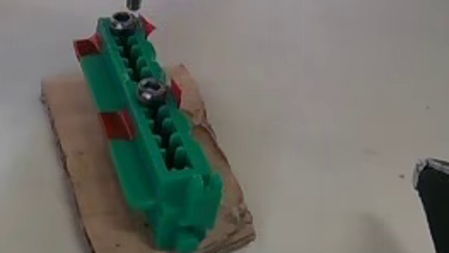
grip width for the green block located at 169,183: 0.013 m
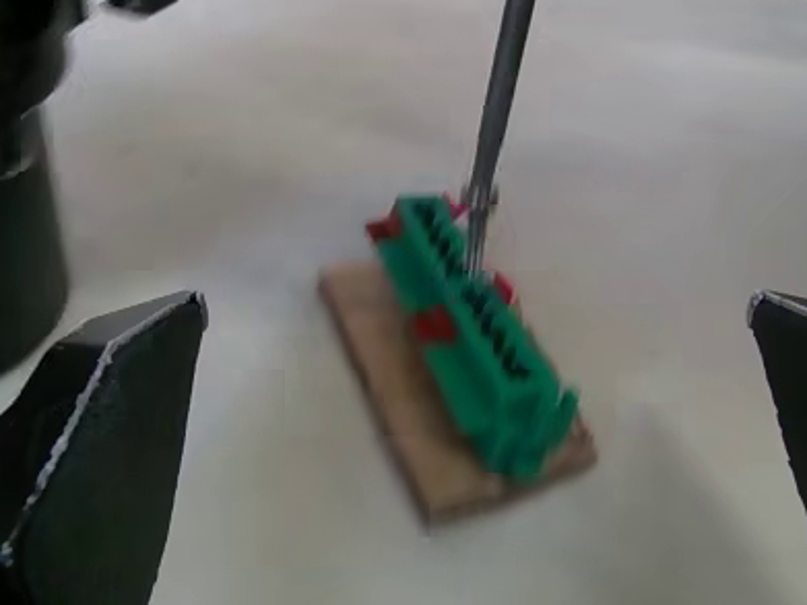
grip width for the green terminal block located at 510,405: 0.014 m
